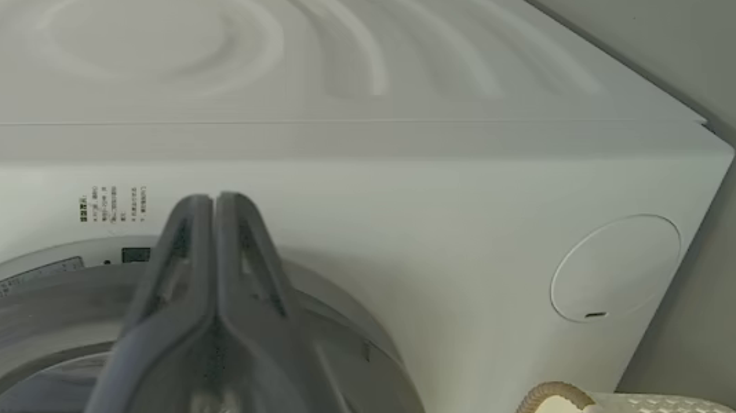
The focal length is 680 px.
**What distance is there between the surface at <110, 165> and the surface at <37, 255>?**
8.9 cm

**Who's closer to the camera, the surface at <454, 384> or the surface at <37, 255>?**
the surface at <37, 255>

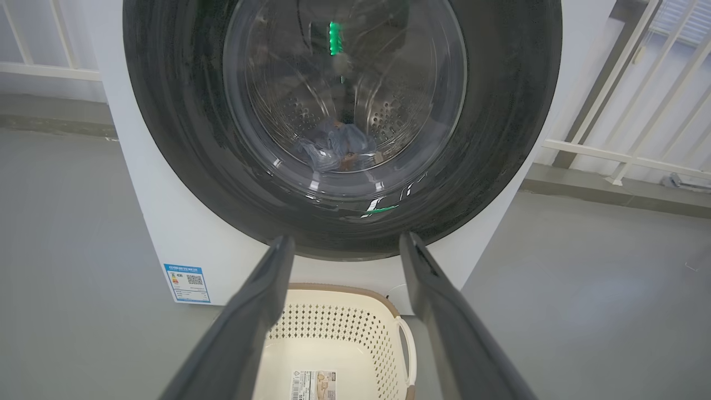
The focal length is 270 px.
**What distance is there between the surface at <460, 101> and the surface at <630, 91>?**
143.8 cm

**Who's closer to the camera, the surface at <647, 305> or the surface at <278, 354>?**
the surface at <278, 354>

